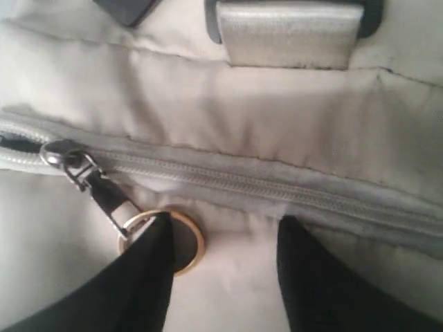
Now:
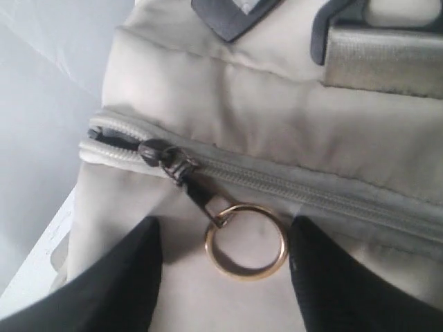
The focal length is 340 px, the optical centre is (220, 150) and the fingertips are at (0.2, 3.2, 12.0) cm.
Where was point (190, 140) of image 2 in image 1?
[99, 136]
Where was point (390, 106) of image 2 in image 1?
[296, 82]
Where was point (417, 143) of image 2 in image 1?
[327, 118]
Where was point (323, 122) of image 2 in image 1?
[235, 104]
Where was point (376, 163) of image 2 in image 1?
[292, 143]
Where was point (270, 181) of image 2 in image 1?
[191, 171]
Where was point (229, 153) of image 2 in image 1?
[145, 145]
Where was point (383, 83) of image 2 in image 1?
[286, 58]
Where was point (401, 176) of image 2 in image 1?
[317, 153]
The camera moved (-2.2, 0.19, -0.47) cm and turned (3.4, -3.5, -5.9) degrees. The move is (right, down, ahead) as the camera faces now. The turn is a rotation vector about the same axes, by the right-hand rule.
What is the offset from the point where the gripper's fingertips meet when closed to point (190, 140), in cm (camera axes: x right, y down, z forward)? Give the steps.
Match in image 1: (99, 136)
Lens distortion: small
With the camera's turn undone = (99, 136) rotated by (-3.4, 3.5, 5.9) degrees = (123, 145)
Shift in x = 123 - 190 = -67 px
Pixels from centre = 123 - 220 = -97 px
Depth = (focal length * move right - pixels from centre * move ahead) / shift = (340 * (-2.2) - (-97) * (-0.47)) / (-67) = (-748 - 45.59) / (-67) = -793.59 / (-67) = 11.8 cm
Right of the camera = (x - centre x) * depth / focal length = (190 - 220) * 11.8 / 340 = -1.0 cm
Down from the camera = (y - centre y) * depth / focal length = (140 - 150) * 11.8 / 340 = -0.3 cm
From the fingertips = (right, down, depth) - fingertips = (-1.0, -0.3, 11.8) - (0.2, 3.2, 12.0) = (-1.2, -3.5, -0.2) cm
Would closing now pinch that exact spot? no
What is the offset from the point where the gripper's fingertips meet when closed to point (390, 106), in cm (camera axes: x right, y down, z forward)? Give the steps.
Match in image 1: (296, 82)
Lens distortion: small
With the camera's turn undone = (296, 82) rotated by (-3.4, 3.5, 5.9) degrees = (323, 111)
Shift in x = 323 - 390 = -67 px
Pixels from centre = 323 - 220 = 103 px
Depth = (focal length * move right - pixels from centre * move ahead) / shift = (340 * (-2.2) - 103 * (-0.47)) / (-67) = (-748 - (-48.41)) / (-67) = -699.59 / (-67) = 10.4 cm
Right of the camera = (x - centre x) * depth / focal length = (390 - 220) * 10.4 / 340 = 5.2 cm
Down from the camera = (y - centre y) * depth / focal length = (106 - 150) * 10.4 / 340 = -1.3 cm
From the fingertips = (right, down, depth) - fingertips = (5.2, -1.3, 10.4) - (0.2, 3.2, 12.0) = (5.0, -4.5, -1.6) cm
Would closing now pinch that exact spot? no
